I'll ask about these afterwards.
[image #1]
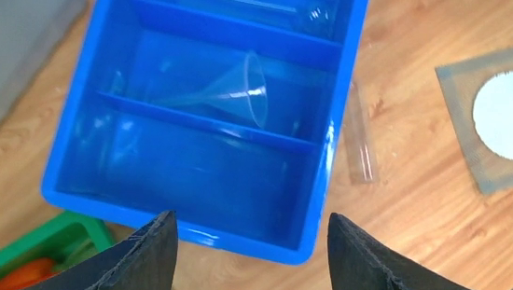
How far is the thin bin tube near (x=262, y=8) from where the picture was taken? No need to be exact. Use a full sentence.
From the viewpoint of this photo, the thin bin tube near (x=262, y=8) is 390 mm away.
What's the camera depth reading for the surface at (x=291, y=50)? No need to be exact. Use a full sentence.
The distance between the camera and the surface at (x=291, y=50) comes out to 356 mm.
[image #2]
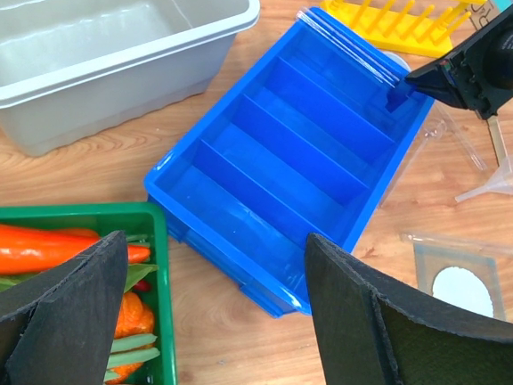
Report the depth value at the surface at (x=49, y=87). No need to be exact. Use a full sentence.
Measured from the camera, the surface at (x=49, y=87) is 288 mm away.
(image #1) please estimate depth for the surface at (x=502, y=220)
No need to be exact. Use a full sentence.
Looking through the camera, the surface at (x=502, y=220) is about 364 mm away.
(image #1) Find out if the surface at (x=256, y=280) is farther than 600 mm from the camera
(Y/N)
N
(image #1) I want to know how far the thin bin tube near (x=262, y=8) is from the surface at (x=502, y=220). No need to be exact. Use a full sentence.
A string stretched from the thin bin tube near (x=262, y=8) to the surface at (x=502, y=220) would measure 297 mm.
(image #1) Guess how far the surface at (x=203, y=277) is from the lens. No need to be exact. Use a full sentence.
The camera is separated from the surface at (x=203, y=277) by 354 mm.
